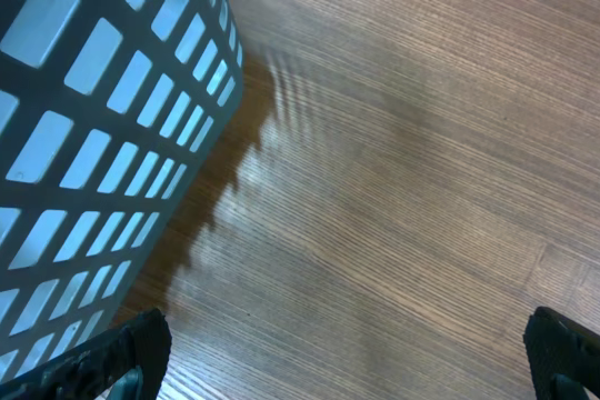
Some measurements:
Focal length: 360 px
[request] how much left or right till im lined up with the grey plastic lattice basket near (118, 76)
[reply] left by 9.0cm
[request] Approach-axis distance from fingertips to the grey plastic lattice basket, please.
[reply] 7.6cm
[request] Determine the vertical component, in the gripper camera image, of the grey plastic lattice basket's offset from the gripper's pointing line.
[reply] up by 5.5cm
